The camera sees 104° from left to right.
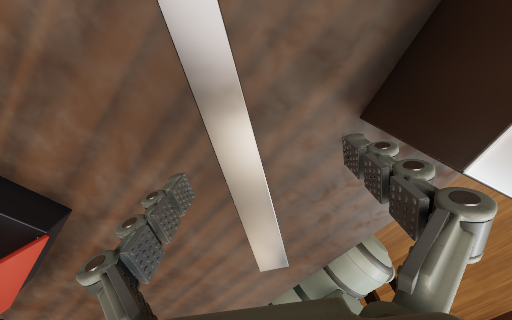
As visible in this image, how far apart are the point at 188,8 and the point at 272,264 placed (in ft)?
1.136

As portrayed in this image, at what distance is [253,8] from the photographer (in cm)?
17.3

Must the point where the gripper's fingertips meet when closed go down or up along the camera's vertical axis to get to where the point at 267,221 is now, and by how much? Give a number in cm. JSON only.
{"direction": "down", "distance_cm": 8.1}

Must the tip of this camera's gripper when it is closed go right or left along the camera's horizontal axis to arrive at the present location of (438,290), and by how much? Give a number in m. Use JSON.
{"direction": "right", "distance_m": 0.042}

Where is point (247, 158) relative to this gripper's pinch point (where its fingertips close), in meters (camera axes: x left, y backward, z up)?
(0.015, -0.086, 0.008)

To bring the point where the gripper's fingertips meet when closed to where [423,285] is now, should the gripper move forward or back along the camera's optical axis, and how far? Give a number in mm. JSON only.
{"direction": "back", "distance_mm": 97}

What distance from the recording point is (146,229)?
0.336 feet

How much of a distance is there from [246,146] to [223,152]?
0.091ft

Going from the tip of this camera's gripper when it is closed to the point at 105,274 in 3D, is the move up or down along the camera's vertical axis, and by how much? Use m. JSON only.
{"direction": "down", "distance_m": 0.040}

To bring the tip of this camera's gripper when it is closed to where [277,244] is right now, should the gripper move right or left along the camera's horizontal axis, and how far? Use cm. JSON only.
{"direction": "right", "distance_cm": 2.7}

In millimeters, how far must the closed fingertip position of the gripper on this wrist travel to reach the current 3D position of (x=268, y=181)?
108

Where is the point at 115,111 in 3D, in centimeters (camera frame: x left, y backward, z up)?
(14.6, -20.8, 5.1)

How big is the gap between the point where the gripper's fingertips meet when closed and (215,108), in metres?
0.096

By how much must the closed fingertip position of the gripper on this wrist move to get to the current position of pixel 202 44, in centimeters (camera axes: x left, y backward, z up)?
(5.4, -3.2, 11.1)

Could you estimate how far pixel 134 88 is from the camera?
199 mm

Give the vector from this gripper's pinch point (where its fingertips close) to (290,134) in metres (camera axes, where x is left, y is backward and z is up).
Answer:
(-0.034, -0.077, 0.035)

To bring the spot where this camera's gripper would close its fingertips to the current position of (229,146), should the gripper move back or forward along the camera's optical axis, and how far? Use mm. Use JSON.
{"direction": "forward", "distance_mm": 78}

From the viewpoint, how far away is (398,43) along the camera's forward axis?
18.9 cm

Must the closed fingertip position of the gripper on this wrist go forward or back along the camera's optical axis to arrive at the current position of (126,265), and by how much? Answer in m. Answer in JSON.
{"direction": "back", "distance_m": 0.053}

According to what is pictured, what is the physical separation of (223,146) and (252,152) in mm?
34
